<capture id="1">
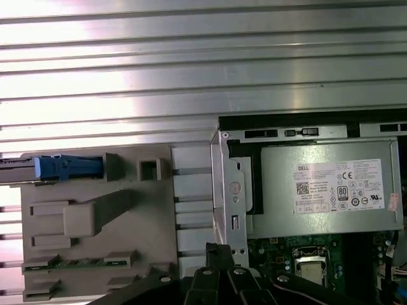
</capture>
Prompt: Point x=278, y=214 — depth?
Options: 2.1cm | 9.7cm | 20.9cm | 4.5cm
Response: 20.9cm

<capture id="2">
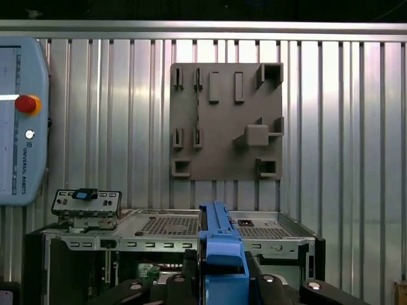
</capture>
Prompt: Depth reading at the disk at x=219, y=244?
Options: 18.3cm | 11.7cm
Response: 11.7cm

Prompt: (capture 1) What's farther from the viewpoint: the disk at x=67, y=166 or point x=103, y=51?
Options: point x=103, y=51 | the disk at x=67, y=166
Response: point x=103, y=51

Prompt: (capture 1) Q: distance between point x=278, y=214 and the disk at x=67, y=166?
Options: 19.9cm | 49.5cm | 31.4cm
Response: 19.9cm

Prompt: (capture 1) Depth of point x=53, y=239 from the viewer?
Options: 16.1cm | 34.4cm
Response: 34.4cm

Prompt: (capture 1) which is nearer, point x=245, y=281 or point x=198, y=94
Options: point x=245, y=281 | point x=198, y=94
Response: point x=245, y=281

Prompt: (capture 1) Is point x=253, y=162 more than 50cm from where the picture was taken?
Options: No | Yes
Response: No

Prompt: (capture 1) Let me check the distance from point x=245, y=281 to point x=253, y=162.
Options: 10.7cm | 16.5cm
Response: 10.7cm

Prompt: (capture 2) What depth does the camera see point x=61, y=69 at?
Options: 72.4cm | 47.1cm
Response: 47.1cm

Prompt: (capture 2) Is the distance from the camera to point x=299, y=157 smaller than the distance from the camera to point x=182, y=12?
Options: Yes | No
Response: Yes

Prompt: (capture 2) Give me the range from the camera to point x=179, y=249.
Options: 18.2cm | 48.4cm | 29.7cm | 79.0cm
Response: 29.7cm

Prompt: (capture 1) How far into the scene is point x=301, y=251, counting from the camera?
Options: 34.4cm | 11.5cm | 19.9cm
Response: 34.4cm

